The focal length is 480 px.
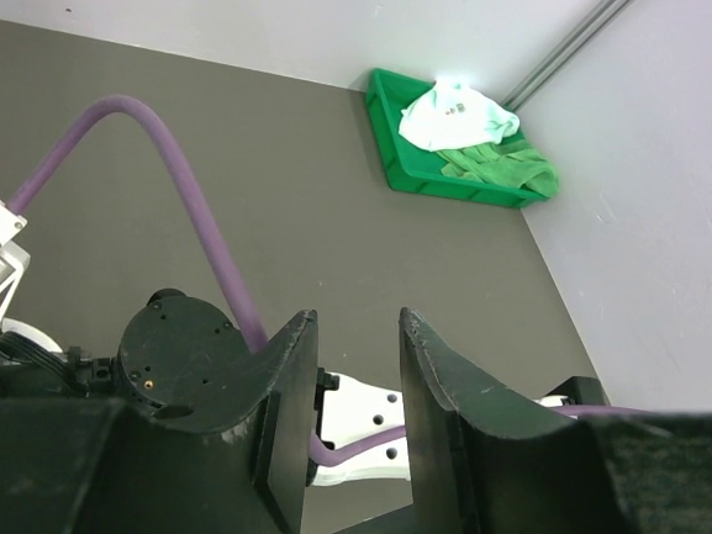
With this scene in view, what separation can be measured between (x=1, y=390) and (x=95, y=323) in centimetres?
26.8

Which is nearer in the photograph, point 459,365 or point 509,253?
point 459,365

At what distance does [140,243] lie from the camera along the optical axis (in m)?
0.575

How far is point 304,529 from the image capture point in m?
0.522

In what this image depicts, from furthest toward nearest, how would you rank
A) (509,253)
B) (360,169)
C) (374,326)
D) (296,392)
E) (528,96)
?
(528,96)
(509,253)
(360,169)
(374,326)
(296,392)

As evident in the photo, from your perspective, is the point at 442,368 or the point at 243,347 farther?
the point at 243,347

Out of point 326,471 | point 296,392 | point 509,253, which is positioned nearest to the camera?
point 296,392

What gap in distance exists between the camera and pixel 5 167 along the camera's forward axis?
21.17 inches

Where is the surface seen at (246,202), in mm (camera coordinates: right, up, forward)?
(-155, 91, 677)

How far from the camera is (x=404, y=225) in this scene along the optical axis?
815mm

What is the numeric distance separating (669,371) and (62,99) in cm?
102.8

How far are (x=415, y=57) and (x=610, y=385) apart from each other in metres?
0.723

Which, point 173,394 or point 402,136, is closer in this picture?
point 173,394

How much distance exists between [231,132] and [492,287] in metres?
0.508

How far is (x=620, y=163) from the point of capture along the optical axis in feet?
2.925

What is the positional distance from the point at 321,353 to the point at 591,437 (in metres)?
0.605

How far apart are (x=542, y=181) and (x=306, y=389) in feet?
3.143

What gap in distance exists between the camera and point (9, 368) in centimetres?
26.4

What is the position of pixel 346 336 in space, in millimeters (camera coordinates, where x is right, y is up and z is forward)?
(-14, -94, 657)

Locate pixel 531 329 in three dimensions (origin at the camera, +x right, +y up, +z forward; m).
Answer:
(0.308, -0.111, 0.849)

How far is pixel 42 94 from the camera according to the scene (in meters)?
0.601

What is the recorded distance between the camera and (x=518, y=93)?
41.54 inches

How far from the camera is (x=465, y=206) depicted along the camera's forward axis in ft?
3.019
